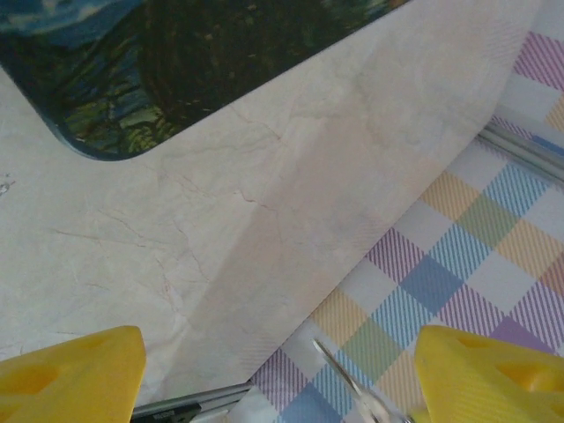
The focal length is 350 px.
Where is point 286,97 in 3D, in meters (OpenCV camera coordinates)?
(0.006, -0.074, 0.221)

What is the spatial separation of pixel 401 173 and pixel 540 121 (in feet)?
1.177

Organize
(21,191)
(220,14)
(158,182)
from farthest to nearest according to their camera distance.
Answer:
(158,182) > (21,191) > (220,14)

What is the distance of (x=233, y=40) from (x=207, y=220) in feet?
0.585

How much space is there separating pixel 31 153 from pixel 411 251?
2.331 ft

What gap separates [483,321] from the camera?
645mm

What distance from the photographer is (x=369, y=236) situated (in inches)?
23.86

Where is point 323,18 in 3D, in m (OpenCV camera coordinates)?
(0.013, -0.052, 0.092)

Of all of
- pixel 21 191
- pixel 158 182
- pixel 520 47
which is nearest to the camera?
pixel 21 191

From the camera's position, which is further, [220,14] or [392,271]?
[392,271]

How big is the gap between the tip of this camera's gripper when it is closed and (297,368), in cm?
67.7

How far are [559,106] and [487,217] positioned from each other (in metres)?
0.232

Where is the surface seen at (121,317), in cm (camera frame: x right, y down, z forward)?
(-11.2, 7.5, 24.7)

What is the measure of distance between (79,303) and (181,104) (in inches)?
7.10

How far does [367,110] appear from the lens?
1.013 ft

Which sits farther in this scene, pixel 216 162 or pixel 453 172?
pixel 453 172

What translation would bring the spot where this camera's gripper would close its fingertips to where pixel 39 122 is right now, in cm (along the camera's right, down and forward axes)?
(-9.1, -7.0, 3.7)

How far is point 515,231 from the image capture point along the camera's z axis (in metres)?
0.683

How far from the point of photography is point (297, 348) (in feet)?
2.360

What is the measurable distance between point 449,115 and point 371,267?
0.358 m

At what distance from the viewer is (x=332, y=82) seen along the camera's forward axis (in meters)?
0.244

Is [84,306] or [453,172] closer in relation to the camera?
[84,306]

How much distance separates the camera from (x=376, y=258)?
0.740m

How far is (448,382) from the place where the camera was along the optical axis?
7.7 cm

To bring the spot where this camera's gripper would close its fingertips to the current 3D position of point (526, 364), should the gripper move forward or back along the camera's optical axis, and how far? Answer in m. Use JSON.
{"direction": "back", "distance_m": 0.023}

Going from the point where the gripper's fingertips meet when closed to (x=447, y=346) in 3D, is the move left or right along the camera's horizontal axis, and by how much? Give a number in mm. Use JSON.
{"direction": "right", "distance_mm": 38}

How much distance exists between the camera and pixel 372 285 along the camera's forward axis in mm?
723
